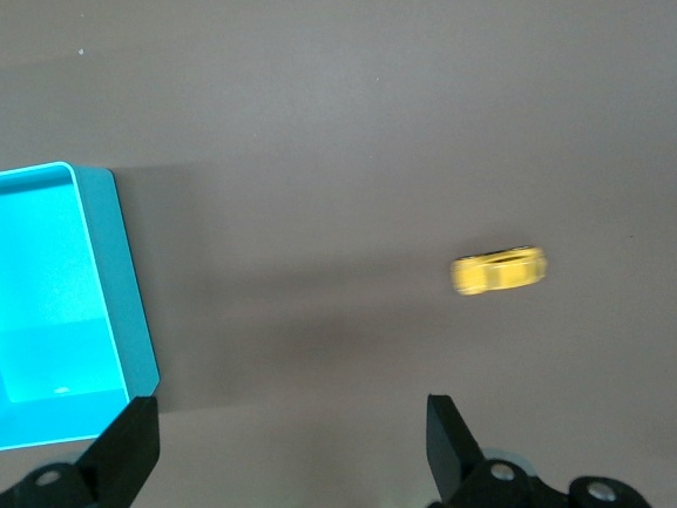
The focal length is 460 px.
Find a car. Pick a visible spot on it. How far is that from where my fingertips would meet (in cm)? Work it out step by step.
Where the fingertips would meet: at (294, 403), depth ≈ 16.4 cm
Car: at (498, 273), depth ≈ 56.6 cm
Ahead = object depth - fingertip depth = 56.6 - 16.4 = 40.2 cm
Right of the fingertips ≈ 22.9 cm
Down from the fingertips ≈ -0.9 cm
Distance = √(ahead² + right² + down²) = √(40.2² + 22.9² + (-0.9)²) = 46.3 cm
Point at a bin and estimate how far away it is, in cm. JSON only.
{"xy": [121, 285], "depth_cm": 55.4}
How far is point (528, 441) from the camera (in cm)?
62.7
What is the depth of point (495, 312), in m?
0.60
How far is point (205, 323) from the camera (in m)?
0.61
